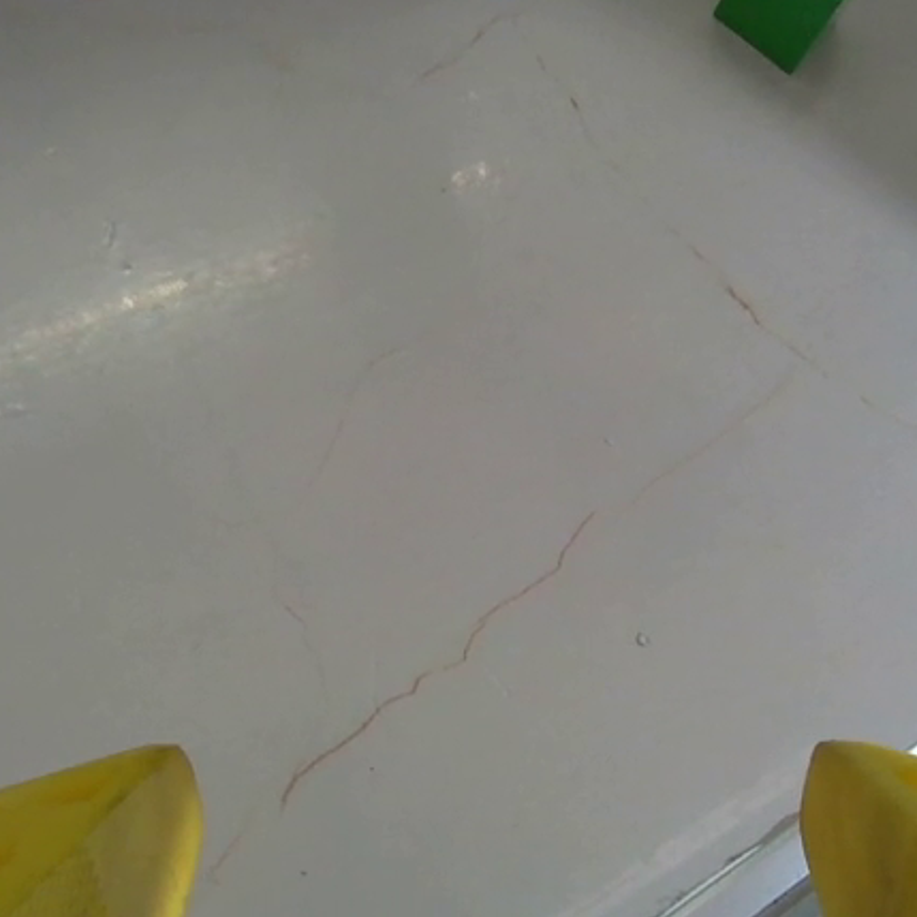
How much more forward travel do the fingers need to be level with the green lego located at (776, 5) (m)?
Close to 0.218 meters.

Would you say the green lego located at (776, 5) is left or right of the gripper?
The green lego located at (776, 5)? right.

